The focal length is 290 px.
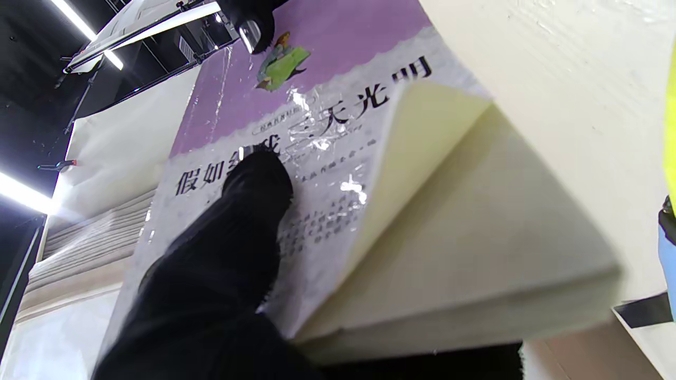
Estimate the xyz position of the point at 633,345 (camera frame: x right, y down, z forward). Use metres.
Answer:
(0.390, 0.188, 0.353)

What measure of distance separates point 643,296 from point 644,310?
0.017 meters

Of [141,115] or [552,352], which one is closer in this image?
[552,352]

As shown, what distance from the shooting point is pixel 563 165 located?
0.347m

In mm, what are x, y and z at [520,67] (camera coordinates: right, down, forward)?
(246, -160, 356)

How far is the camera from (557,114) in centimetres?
32.6

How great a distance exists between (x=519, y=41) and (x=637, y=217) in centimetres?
22.6

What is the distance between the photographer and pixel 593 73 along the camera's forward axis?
26.5 centimetres

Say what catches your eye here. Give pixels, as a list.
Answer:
- book [338,132]

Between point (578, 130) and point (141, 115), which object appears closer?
point (578, 130)

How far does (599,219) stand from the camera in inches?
12.70

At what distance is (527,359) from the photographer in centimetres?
37.9

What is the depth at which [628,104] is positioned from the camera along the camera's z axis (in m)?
0.245

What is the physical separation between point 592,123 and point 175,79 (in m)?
0.887

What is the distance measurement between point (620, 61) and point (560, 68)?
0.066m

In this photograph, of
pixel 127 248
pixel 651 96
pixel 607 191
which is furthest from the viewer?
pixel 127 248

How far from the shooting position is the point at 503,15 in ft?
1.149

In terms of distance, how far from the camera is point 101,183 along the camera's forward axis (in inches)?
27.17
